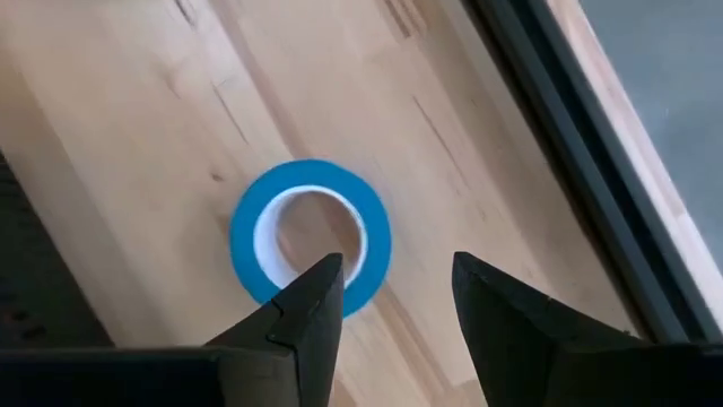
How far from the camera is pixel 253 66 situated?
15.5 centimetres

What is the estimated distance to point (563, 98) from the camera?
0.445 feet

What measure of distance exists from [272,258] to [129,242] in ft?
0.229

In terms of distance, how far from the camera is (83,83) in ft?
0.514

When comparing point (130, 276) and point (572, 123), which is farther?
point (130, 276)

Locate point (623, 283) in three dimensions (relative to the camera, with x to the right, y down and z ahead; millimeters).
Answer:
(109, 33, 155)

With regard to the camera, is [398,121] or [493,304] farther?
[398,121]

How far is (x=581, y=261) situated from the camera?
0.156 meters

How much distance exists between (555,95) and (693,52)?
6.8cm

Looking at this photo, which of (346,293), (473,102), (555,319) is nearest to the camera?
(555,319)

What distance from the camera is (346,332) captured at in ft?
0.520

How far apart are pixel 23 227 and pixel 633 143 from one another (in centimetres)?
24.6

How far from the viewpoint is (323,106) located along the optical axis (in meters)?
0.155

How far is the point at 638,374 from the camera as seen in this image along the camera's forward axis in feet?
0.140

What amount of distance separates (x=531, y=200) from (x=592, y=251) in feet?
0.112

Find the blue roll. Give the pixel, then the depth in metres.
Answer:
[311, 240], 0.157 metres

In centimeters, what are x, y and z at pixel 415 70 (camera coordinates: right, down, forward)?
(2.0, -5.7, 15.4)

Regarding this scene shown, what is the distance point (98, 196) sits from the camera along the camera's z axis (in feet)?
0.520
